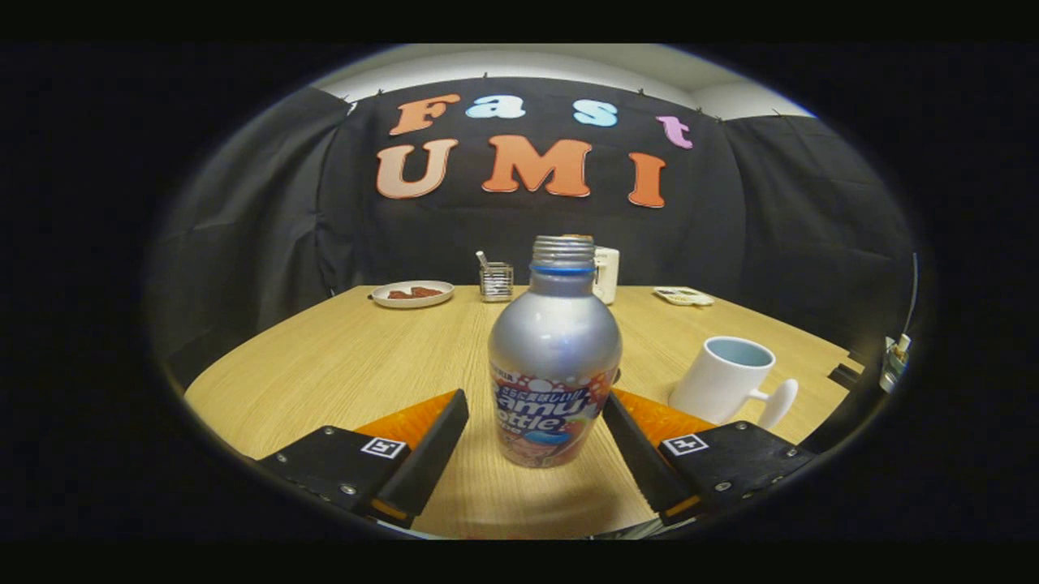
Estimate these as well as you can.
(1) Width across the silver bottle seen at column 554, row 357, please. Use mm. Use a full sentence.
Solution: The physical width of the silver bottle seen at column 554, row 357 comes out to 57 mm.
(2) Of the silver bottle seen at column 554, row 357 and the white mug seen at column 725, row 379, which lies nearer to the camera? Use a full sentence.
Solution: In the depth comparison of the silver bottle seen at column 554, row 357 and the white mug seen at column 725, row 379, the closer one is the silver bottle.
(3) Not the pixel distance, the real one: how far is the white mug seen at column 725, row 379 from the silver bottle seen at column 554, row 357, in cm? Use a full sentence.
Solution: In the real scene, the white mug seen at column 725, row 379 and the silver bottle seen at column 554, row 357 are separated by 13.4 cm, point to point.
